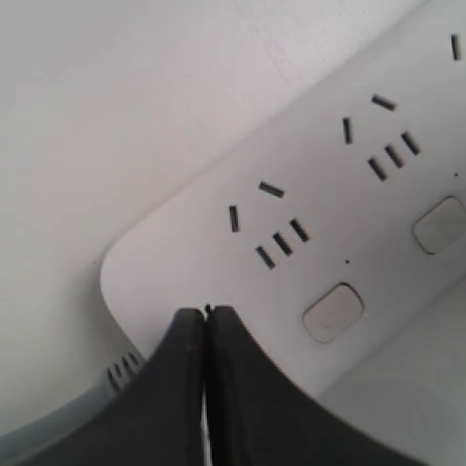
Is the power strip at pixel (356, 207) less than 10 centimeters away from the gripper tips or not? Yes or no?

yes

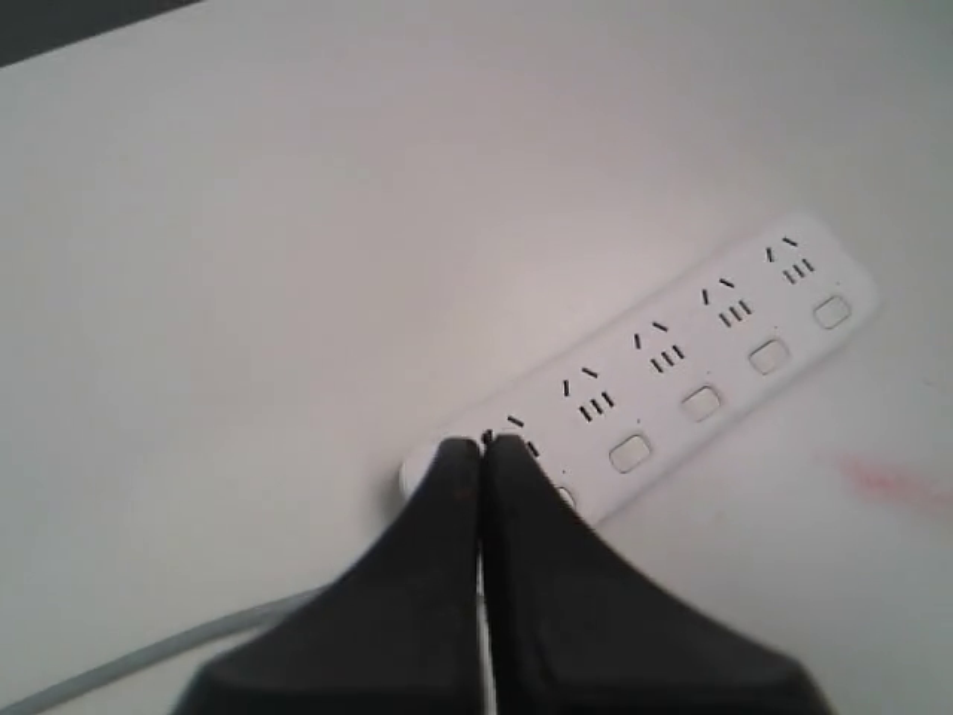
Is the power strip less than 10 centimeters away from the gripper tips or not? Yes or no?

no

